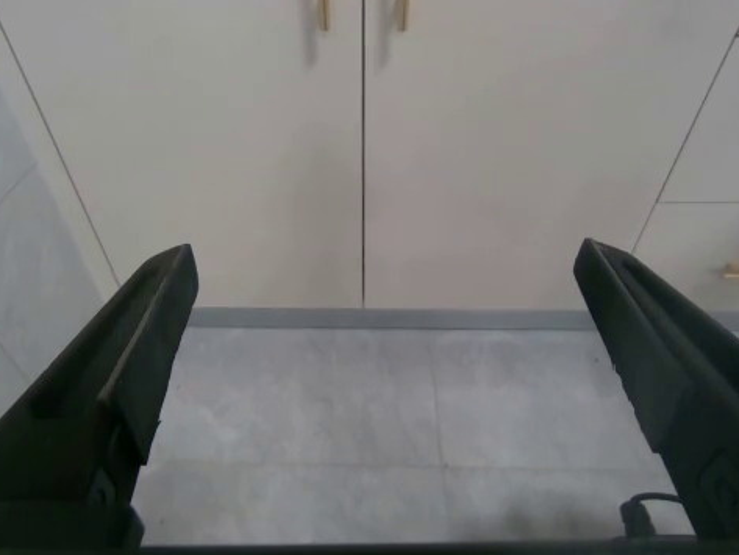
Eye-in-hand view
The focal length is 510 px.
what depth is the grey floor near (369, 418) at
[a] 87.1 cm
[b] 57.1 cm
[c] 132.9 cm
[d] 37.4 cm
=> a
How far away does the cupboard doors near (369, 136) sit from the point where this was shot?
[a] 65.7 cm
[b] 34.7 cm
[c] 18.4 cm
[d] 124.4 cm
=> a
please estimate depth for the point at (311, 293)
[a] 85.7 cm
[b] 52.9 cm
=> a
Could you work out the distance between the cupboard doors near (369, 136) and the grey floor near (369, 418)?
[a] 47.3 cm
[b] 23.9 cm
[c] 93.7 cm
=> a
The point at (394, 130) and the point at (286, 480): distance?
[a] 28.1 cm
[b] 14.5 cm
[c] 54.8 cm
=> c
